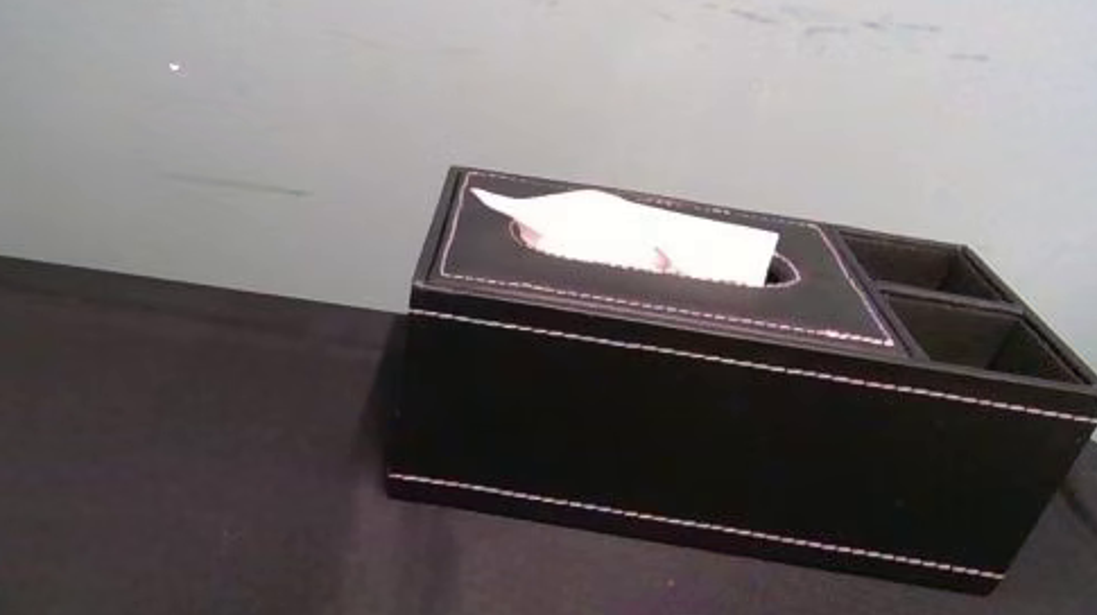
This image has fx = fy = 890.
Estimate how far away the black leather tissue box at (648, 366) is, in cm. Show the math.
Physical size: about 23.7 cm
Edge pixels: (404, 326), (1087, 438)
Apparent size = sqrt((1087 - 404)^2 + (438 - 326)^2) = 692 px
Distance = focal length * physical size / apparent size = 890 * 23.7 / 692 = 30.5 cm
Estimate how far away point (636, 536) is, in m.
0.351
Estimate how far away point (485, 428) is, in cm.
33.2
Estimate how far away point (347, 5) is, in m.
0.650
